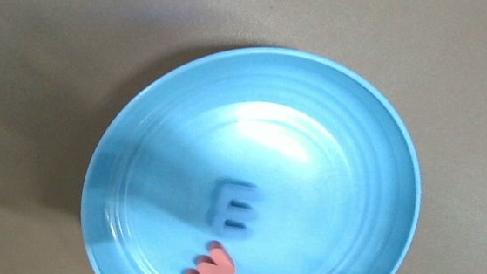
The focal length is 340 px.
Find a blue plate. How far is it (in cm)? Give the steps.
Pixel: (267, 154)
Endpoints: (85, 244), (415, 153)
Span in pixels = √((415 − 85)² + (244 − 153)²) = 342 px
Physical span ≈ 19.3 cm
Distance = focal length × physical span / span in pixels = 340 × 19.3 / 342 = 19.2 cm
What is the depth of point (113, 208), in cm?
19.8
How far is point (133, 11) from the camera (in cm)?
17.5
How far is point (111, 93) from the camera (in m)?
0.188
